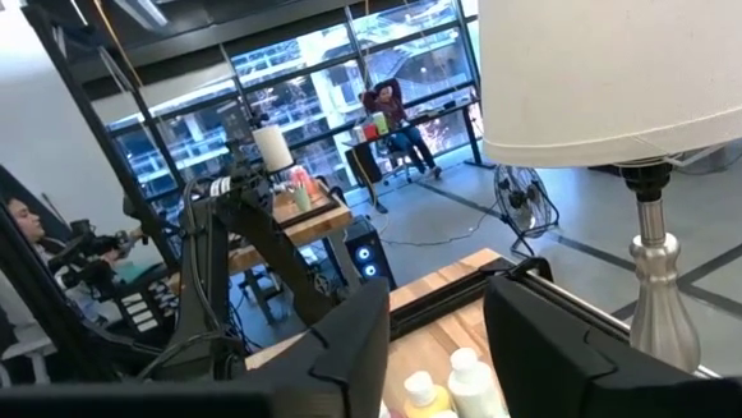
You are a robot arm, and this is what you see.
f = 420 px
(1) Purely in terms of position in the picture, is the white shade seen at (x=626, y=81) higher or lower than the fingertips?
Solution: In the picture, the white shade seen at (x=626, y=81) appears higher than the fingertips.
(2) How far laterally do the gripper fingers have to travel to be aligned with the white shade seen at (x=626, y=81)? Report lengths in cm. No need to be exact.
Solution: 11 cm to the right, more or less.
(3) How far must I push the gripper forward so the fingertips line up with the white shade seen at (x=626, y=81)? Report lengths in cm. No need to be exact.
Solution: About 14 cm.
